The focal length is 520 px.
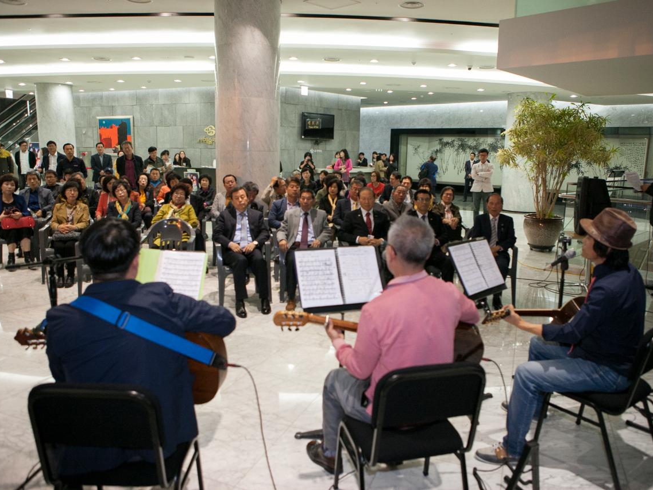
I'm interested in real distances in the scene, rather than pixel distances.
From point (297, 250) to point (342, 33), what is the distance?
799 cm

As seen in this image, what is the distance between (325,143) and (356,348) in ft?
55.5

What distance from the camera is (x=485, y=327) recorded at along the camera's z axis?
204 inches

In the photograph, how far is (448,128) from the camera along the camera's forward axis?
20398 mm

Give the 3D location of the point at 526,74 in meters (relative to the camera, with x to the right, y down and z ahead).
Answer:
(2.66, -2.27, 6.89)

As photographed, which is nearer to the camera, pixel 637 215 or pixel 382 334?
pixel 382 334

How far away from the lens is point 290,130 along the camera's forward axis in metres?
17.3

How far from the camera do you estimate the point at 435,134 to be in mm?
20874

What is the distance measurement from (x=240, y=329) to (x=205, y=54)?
839 centimetres

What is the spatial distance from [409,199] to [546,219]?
2383mm

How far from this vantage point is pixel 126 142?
1077 centimetres

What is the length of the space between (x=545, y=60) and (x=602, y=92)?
8.83ft

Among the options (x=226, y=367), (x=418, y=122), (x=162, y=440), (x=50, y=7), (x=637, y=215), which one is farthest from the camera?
(x=418, y=122)

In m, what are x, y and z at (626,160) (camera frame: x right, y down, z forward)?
(9.49, -2.67, 16.36)

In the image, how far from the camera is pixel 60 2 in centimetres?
803

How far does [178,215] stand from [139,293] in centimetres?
466

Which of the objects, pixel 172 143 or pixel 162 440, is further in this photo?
pixel 172 143

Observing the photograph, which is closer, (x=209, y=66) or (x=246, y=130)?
(x=246, y=130)

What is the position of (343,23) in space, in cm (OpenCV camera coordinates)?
(31, -391, 921)

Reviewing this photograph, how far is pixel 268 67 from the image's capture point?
293 inches

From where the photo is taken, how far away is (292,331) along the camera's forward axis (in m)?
5.04

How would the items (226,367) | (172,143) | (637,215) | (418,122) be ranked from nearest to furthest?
(226,367)
(637,215)
(172,143)
(418,122)

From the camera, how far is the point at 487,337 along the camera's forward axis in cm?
488
